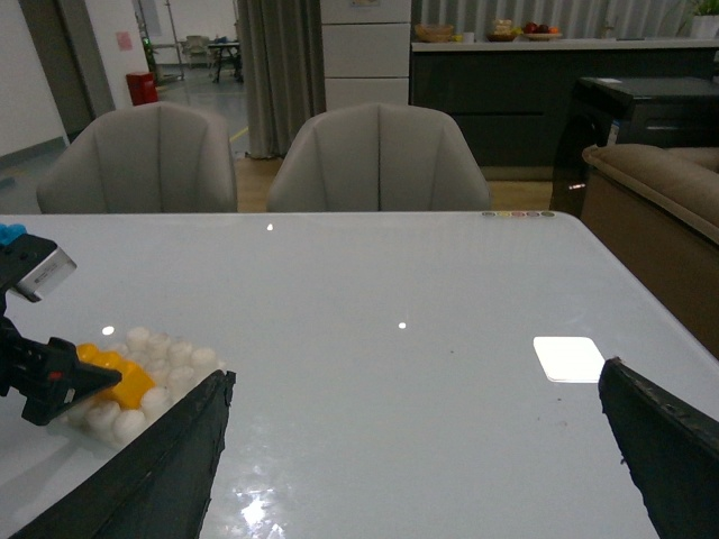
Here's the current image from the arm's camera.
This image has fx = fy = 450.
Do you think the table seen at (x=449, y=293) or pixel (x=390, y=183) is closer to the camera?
the table seen at (x=449, y=293)
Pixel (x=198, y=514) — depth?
approximately 8.5cm
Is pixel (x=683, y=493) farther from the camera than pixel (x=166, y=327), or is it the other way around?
pixel (x=166, y=327)
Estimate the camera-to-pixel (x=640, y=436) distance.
approximately 8.5cm
